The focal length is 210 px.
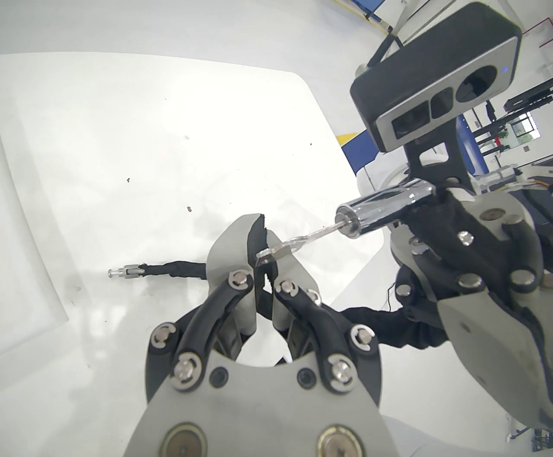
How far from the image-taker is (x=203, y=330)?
0.071 metres

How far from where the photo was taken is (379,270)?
1620 millimetres

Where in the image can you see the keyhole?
[343,223]

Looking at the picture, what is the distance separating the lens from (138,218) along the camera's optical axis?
284 mm

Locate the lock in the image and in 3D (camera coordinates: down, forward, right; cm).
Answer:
[380,207], at (-1.3, 10.5, 6.0)

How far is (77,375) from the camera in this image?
0.206 meters

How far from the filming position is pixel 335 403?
0.053 metres

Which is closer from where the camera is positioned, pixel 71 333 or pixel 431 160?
pixel 431 160

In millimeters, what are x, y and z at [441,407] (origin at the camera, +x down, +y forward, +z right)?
(1445, 1543, 1469)

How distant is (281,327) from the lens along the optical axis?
0.093 metres

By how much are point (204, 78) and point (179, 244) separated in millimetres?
356

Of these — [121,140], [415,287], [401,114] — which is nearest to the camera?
[401,114]

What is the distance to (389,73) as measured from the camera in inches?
3.58

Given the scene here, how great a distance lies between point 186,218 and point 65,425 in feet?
0.906

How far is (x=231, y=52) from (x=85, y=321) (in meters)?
1.897

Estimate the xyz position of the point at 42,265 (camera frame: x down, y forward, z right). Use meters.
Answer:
(0.038, 0.215, -0.248)

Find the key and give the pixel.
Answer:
(302, 240)

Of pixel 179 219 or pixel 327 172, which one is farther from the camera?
pixel 327 172

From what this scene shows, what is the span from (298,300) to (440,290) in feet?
0.244

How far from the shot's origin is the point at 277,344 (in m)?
0.345
